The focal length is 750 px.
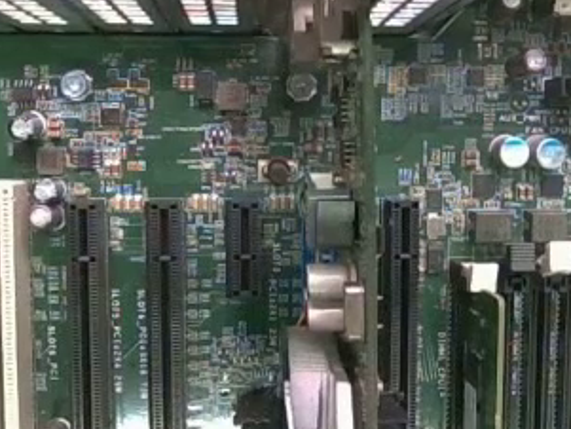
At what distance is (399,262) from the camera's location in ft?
0.648

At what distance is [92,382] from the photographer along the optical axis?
0.200m

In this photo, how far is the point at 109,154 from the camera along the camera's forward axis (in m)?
0.196

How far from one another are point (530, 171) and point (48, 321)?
5.32 inches

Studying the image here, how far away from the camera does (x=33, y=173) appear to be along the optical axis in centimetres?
19.6

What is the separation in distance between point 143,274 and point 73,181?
31 mm

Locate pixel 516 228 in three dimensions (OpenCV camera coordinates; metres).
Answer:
(0.063, 0.004, 0.203)

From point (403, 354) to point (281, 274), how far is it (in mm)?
39

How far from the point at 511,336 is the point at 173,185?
10.0cm

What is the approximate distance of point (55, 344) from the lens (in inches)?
7.83

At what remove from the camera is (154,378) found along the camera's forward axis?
20.1cm

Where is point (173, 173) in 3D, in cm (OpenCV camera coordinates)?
(-2.9, -1.1, 19.7)

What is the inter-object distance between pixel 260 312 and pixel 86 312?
0.151 ft

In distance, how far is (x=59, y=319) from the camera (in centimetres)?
19.9

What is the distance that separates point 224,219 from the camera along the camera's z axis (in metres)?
0.196

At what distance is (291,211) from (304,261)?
0.014m

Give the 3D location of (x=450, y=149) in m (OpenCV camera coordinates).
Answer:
(0.044, -0.018, 0.201)

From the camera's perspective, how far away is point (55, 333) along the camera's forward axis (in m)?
0.199
